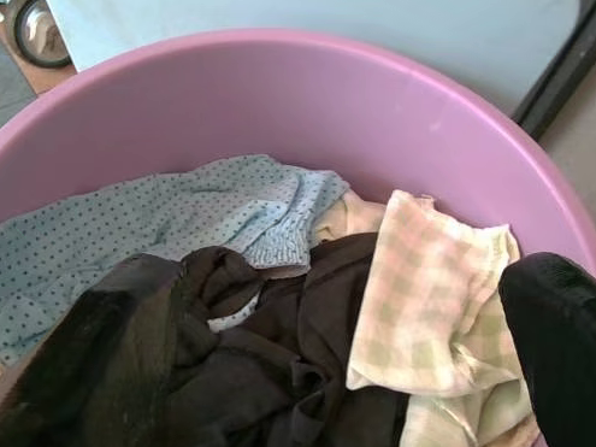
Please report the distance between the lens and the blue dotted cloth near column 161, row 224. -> 12.7 in
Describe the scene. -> A round pinkish-purple tub holds a loose pile of fabric items, including a light blue one with dark dots, a dark brown or black one, and a pale checked one. Black gripper fingers reach in at the lower left and right. A pale, flat surface is visible behind the tub.
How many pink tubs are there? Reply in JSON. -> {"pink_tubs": 1}
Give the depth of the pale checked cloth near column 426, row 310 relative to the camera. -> 9.6 in
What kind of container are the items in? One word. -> Tub
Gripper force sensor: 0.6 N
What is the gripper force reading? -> 0.6 N
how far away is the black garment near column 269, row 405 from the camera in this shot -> 8.7 in
